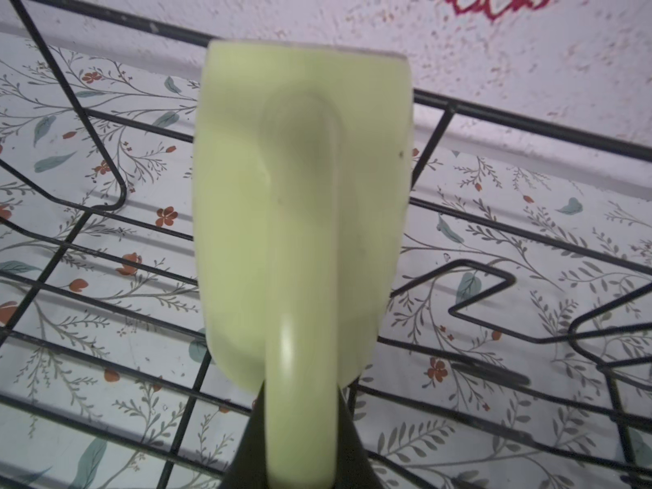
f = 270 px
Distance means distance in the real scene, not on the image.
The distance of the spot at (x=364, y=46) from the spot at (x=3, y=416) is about 35.5cm.
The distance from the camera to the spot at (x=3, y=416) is 13.4cm.
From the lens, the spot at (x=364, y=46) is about 25.5cm away.
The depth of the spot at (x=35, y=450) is 13.1cm.
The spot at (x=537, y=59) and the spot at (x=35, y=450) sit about 42.7cm from each other.
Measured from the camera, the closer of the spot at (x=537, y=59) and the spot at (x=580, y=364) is the spot at (x=580, y=364).
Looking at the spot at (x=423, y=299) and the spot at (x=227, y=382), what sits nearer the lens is the spot at (x=227, y=382).
